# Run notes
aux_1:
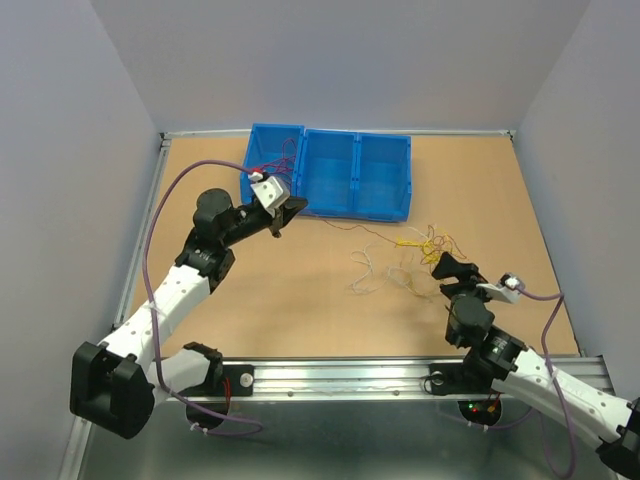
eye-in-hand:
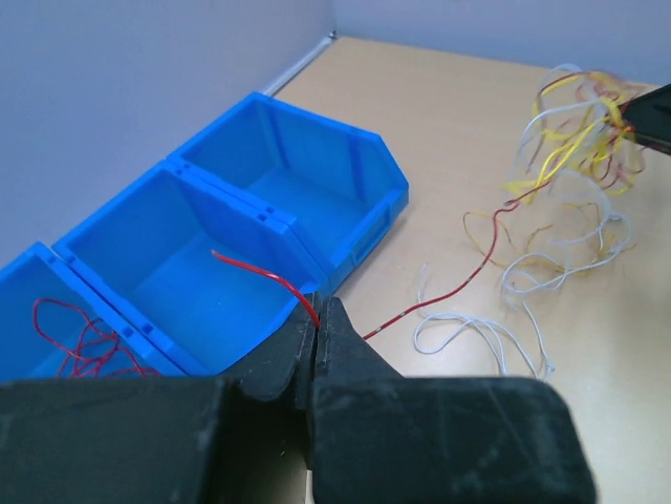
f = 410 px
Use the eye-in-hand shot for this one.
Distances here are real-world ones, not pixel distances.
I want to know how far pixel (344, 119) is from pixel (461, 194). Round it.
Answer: Straight line: 25cm.
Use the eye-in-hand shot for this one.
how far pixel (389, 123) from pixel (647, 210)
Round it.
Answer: Somewhere around 36cm.
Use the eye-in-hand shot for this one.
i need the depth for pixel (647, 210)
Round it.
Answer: Roughly 47cm.
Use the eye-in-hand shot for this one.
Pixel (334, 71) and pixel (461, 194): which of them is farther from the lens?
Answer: Pixel (334, 71) is further.
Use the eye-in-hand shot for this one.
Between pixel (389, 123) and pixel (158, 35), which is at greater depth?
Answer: pixel (389, 123)
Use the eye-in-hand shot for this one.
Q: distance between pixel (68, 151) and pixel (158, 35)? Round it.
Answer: Looks like 20cm.
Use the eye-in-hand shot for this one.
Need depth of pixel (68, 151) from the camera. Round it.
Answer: I'd say 51cm.
